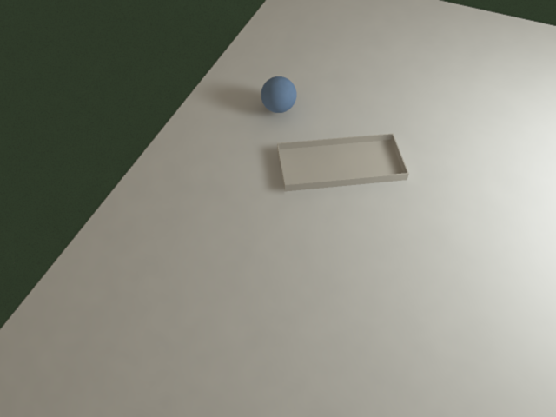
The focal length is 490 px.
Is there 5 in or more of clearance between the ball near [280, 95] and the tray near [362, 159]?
no
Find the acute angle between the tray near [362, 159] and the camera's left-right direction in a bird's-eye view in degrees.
8 degrees
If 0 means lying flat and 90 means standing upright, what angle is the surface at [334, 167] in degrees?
0 degrees
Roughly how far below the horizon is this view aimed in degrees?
53 degrees
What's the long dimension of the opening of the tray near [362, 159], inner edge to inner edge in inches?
8 in
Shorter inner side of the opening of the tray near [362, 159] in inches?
4 in
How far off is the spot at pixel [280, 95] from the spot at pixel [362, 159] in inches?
7 in
